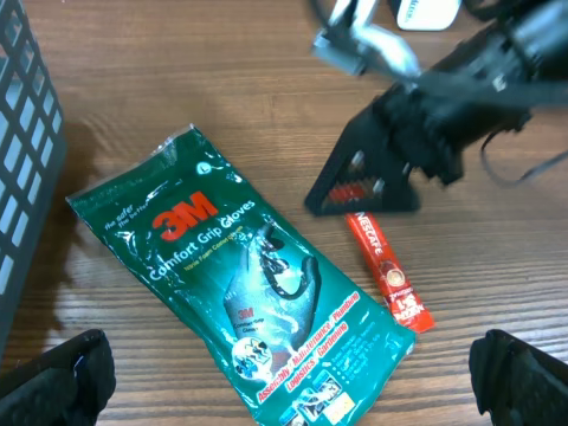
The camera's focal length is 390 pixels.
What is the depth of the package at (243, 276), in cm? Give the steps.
True size ≈ 11.9 cm
Edge pixels: (194, 330), (291, 226)
Apparent size = √((291 - 194)² + (330 - 226)²) = 142 px
Depth = focal length × true size / apparent size = 390 × 11.9 / 142 = 32.7 cm
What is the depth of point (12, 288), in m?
0.283
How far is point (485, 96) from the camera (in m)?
0.205
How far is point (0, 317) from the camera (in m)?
0.269
